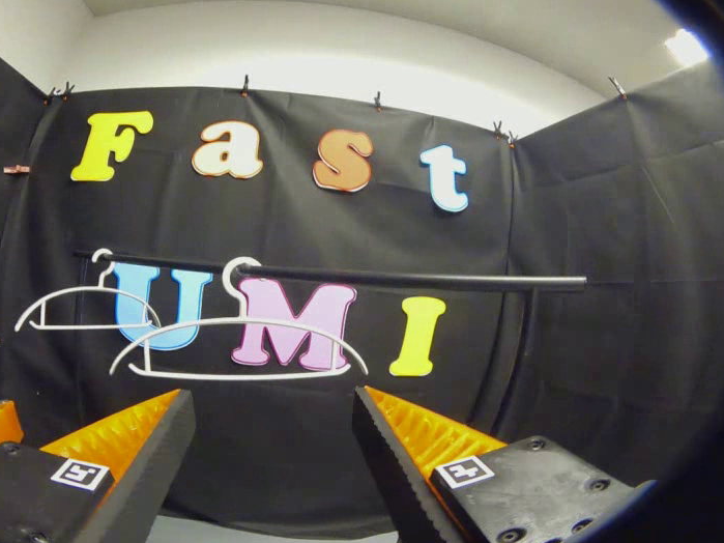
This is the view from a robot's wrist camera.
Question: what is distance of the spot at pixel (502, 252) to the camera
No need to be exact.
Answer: Looks like 1230 millimetres.

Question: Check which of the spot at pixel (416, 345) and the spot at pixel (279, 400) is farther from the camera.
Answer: The spot at pixel (416, 345) is farther.

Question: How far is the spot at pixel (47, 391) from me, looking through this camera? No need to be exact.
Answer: About 696 millimetres.

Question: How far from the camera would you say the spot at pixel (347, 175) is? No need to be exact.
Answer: Depth: 1031 millimetres.

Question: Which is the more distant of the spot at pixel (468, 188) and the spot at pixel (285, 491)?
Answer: That's the spot at pixel (468, 188).

